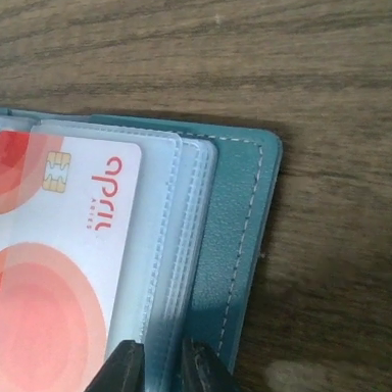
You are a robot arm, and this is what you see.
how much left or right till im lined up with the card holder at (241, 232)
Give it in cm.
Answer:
1.8 centimeters right
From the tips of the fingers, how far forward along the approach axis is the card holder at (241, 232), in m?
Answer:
0.012 meters
